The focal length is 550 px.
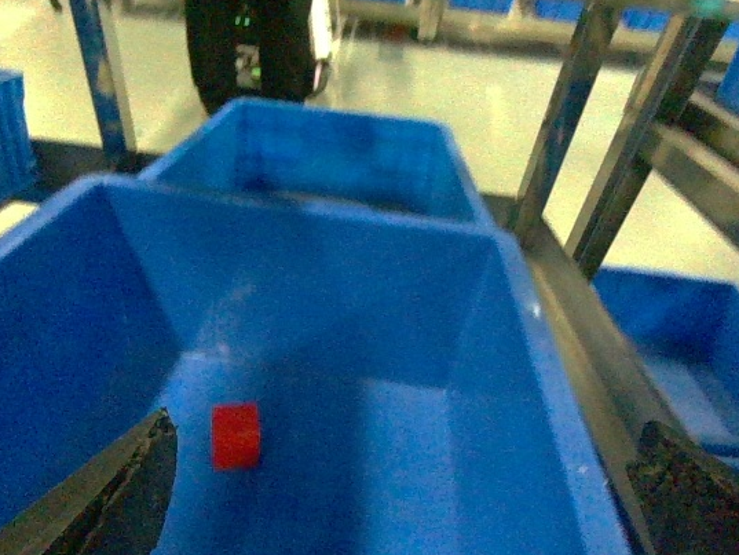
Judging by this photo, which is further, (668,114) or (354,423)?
(668,114)

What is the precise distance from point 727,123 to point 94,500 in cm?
81.8

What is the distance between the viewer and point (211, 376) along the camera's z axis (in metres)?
0.51

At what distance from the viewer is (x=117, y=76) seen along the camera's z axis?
824 mm

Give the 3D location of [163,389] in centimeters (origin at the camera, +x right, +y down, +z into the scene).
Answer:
(-18.7, 10.1, 49.0)

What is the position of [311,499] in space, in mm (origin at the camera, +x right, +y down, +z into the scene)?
(-44, 171, 414)

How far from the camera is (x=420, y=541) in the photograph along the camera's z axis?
0.40m

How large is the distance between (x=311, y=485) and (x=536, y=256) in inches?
23.26

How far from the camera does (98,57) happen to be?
786 mm

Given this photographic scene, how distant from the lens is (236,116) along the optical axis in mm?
822

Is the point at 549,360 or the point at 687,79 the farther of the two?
the point at 687,79

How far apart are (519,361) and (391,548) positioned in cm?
16.9

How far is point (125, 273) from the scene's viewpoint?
0.49m

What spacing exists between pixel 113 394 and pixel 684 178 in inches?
27.31

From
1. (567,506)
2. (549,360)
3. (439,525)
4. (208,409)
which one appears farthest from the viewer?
(208,409)

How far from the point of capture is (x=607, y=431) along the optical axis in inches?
22.07

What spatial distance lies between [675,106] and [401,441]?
609mm

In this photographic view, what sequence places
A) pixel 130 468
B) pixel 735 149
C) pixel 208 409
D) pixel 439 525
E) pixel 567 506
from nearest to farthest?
pixel 130 468, pixel 567 506, pixel 439 525, pixel 208 409, pixel 735 149

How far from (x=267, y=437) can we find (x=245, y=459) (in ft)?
0.12

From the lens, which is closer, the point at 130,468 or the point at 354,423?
the point at 130,468

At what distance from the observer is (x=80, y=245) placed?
42.5 cm

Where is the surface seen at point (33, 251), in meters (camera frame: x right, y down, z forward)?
(-0.229, -0.018, 0.370)

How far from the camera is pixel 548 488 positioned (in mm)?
263
